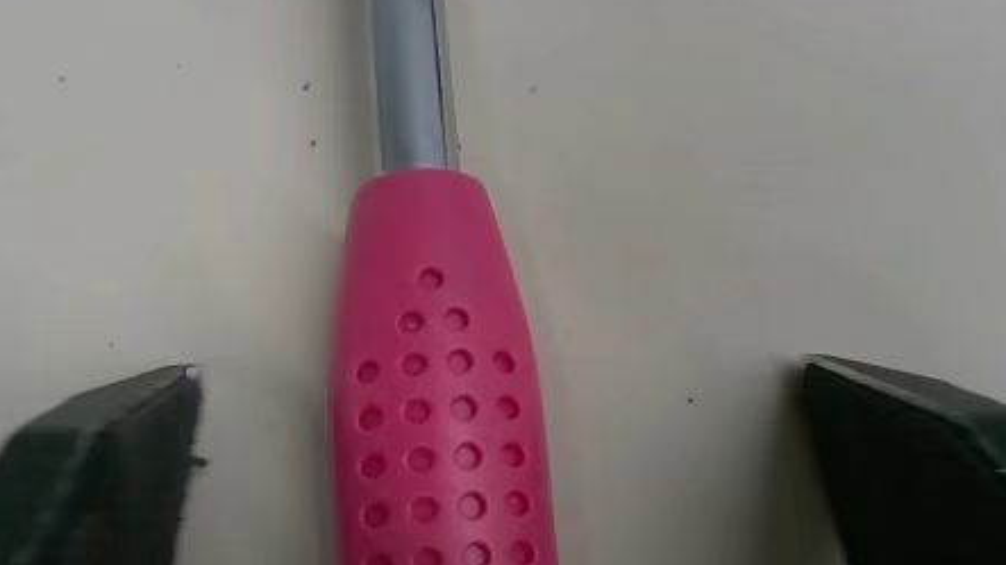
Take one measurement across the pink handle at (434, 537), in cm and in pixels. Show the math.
Physical span ≈ 2.0 cm
Endpoints: (341, 545), (552, 528)
Apparent span = √((552 − 341)² + (545 − 528)²) = 212 px
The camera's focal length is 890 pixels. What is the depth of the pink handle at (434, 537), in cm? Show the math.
Distance = focal length × physical span ÷ apparent span = 890 × 2.0 ÷ 212 = 8.4 cm
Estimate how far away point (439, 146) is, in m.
0.099
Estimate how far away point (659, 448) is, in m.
0.097
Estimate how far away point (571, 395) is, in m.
0.099
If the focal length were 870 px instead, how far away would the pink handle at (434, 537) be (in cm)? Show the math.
Distance = focal length × physical span ÷ apparent span = 870 × 2.0 ÷ 212 = 8.2 cm
